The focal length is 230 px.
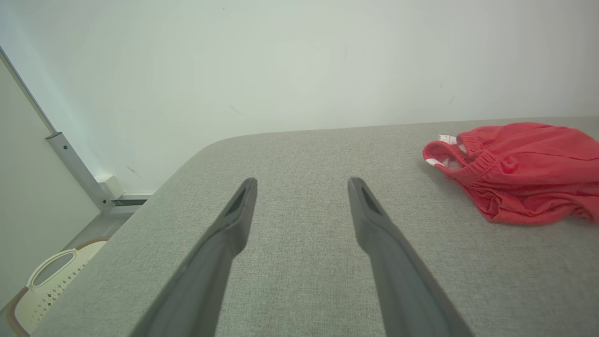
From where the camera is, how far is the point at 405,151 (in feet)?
1.16

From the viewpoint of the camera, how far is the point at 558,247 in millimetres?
196

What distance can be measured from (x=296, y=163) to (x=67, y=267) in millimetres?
704

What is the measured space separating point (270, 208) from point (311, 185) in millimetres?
65

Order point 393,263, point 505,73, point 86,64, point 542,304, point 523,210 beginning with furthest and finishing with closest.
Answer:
point 86,64, point 505,73, point 523,210, point 542,304, point 393,263

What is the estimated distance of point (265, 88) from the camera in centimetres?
62.9

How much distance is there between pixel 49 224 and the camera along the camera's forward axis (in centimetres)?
69.3

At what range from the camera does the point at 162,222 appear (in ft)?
1.02

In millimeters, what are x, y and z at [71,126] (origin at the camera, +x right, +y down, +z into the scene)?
(-821, -186, 777)

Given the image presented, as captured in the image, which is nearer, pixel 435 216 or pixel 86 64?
pixel 435 216

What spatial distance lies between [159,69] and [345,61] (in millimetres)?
520

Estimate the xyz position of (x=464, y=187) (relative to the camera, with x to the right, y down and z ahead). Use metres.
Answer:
(0.189, 0.010, 0.262)

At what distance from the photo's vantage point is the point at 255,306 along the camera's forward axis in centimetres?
20.1

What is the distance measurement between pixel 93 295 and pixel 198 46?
59.7cm

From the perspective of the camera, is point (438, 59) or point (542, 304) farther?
point (438, 59)

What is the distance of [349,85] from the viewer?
1.962ft

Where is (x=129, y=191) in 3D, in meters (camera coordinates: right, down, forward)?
(-0.692, 0.052, 0.902)

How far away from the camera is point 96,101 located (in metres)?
0.72

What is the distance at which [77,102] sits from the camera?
2.393 feet

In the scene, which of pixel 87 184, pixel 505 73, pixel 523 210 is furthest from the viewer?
pixel 87 184

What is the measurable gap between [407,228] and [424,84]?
1.603ft

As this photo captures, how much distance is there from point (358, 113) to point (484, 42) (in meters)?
0.32

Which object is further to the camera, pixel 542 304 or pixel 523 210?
pixel 523 210
